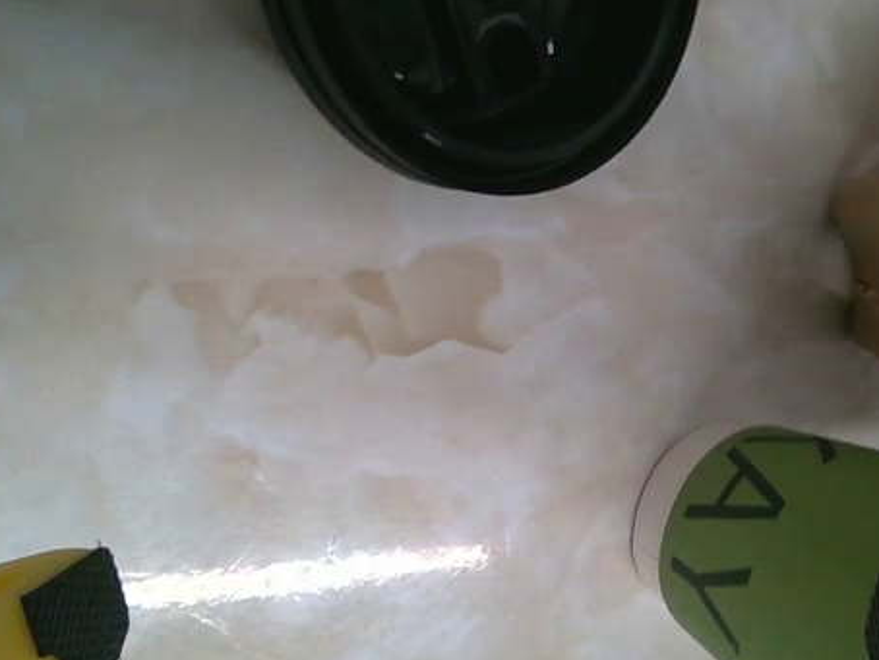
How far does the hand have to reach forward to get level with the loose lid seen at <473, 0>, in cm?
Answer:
The fingertips would draw level with the loose lid seen at <473, 0> after a forward move of 9.3 cm.
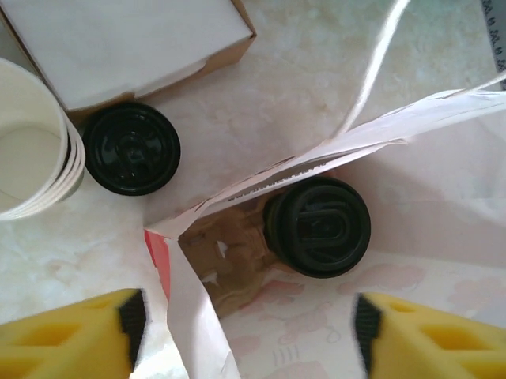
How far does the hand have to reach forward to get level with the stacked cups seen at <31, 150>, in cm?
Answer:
The fingertips would draw level with the stacked cups seen at <31, 150> after a forward move of 17.3 cm.
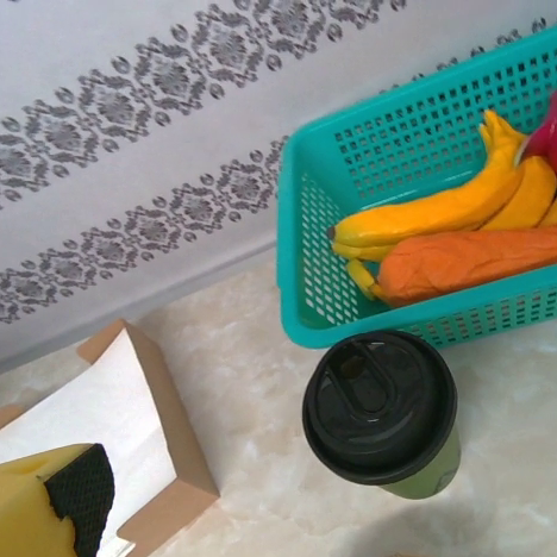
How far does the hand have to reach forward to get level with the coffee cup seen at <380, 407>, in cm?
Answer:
The fingertips would draw level with the coffee cup seen at <380, 407> after a forward move of 12.8 cm.
